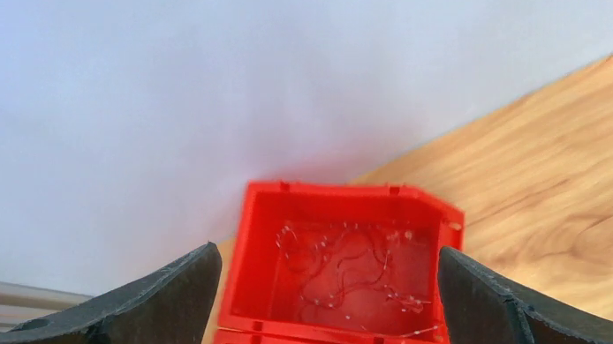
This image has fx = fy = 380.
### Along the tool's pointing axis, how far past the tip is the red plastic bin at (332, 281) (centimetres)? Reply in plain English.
Projected onto the approach axis, the distance from the fingertips to the red plastic bin at (332, 281) comes to 9.1 cm.

